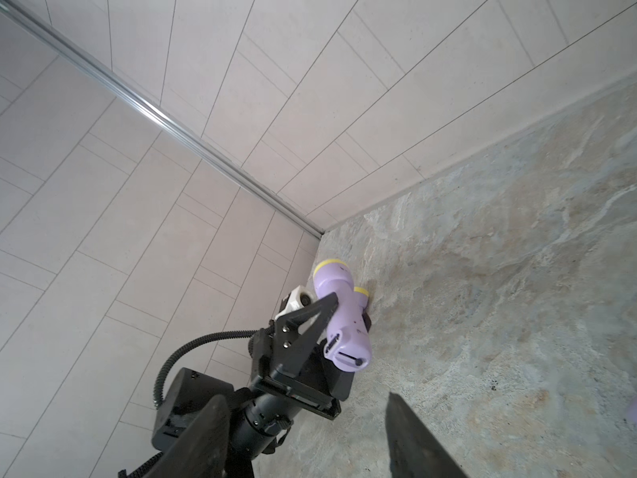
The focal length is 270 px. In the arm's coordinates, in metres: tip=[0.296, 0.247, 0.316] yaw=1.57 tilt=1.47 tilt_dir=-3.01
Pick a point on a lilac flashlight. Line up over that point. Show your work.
Lilac flashlight: at (347, 351)
Where the gripper would land: below the image
Error right in the image: about -0.061 m
Error up in the image: about 0.095 m
Image right, in the arm's axes = (cos(yaw), sin(yaw)) = (cos(1.57), sin(1.57)) = (0.001, 1.000)
Image up, in the arm's axes = (-sin(yaw), cos(yaw)) = (-1.000, 0.001)
Move = error right * image right + error up * image up = -0.061 * (0.001, 1.000) + 0.095 * (-1.000, 0.001) = (-0.095, -0.061) m
New position = tip + move = (0.296, 0.247) + (-0.095, -0.061) = (0.201, 0.186) m
Length of the move = sqrt((-0.095)^2 + (-0.061)^2) = 0.113 m
Already lined up (within 0.02 m)? 0.113 >= 0.02, so no
